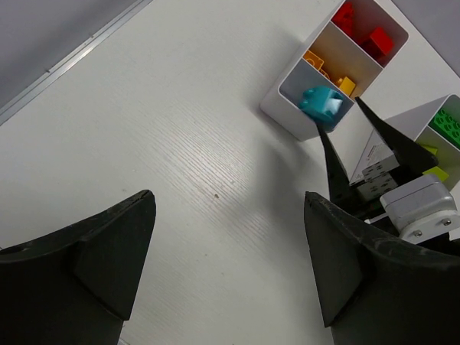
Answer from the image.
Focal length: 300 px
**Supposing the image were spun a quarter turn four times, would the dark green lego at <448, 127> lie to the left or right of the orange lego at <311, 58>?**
Right

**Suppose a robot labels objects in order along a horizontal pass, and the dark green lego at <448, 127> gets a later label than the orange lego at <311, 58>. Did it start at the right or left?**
Left

